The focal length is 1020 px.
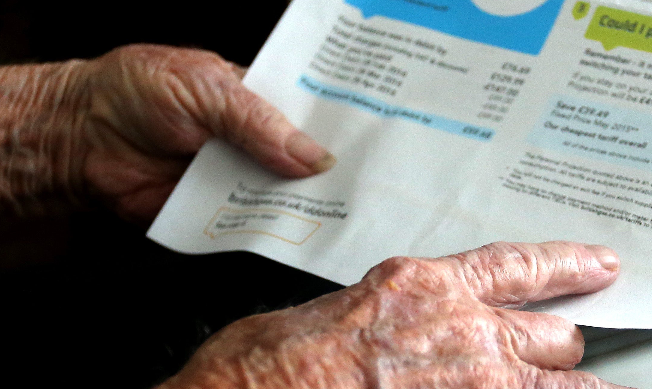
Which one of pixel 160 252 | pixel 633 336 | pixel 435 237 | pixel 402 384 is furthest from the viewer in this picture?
pixel 633 336

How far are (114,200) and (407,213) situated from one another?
262 millimetres

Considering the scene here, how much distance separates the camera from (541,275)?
448 mm

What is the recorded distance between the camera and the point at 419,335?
1.40ft

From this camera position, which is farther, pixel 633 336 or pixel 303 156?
pixel 633 336

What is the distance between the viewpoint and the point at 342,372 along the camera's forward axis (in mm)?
418

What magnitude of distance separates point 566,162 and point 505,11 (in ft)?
0.38

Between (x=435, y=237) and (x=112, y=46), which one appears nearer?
(x=435, y=237)

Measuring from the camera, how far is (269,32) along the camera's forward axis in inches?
43.4

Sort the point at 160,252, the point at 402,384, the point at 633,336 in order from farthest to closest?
the point at 633,336
the point at 160,252
the point at 402,384

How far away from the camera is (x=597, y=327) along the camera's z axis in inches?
17.9

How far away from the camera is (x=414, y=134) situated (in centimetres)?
56

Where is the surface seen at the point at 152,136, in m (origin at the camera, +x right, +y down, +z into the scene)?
(-0.11, -0.04, 0.67)

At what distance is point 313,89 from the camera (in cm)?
60

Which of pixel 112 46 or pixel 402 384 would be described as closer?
pixel 402 384

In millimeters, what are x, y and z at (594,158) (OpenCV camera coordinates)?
(133, -18, 494)

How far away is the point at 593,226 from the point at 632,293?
0.04 metres

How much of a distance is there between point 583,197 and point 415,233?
0.09 meters

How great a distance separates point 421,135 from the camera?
0.55m

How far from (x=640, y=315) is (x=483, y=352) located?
77 mm

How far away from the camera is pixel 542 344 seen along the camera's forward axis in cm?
44

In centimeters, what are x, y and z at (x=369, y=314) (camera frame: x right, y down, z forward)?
(2, 5, 43)

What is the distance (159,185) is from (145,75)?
80 millimetres
